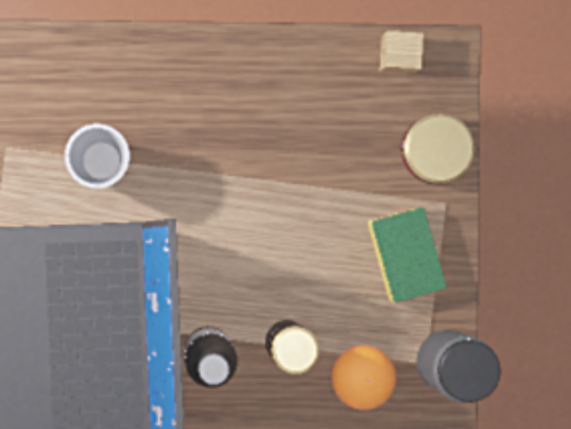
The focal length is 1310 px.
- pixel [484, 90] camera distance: 2.45 meters
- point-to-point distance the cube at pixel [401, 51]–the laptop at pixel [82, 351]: 0.53 meters
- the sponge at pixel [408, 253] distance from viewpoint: 1.60 meters
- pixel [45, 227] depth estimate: 1.58 meters
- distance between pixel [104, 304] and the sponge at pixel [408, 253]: 0.38 meters
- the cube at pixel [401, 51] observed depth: 1.59 meters
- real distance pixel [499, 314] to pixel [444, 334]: 0.89 meters
